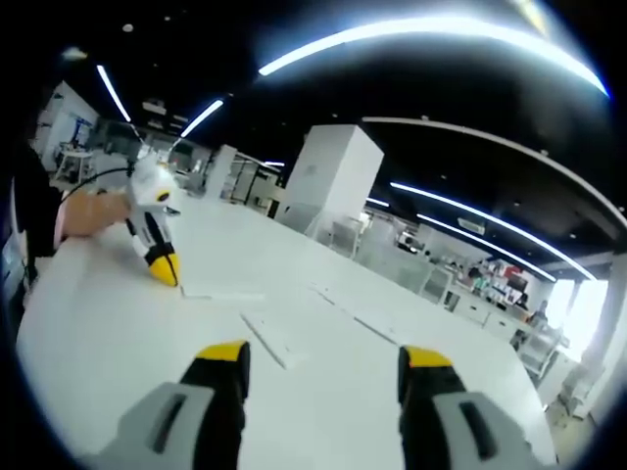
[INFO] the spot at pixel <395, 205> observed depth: 5.070 m.
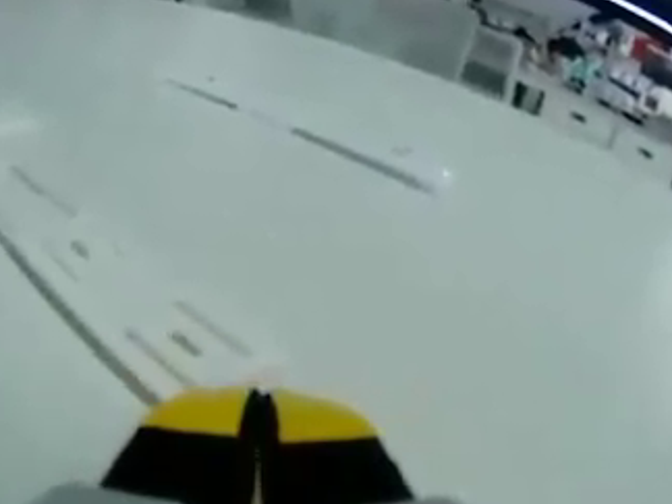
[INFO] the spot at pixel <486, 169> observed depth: 0.374 m.
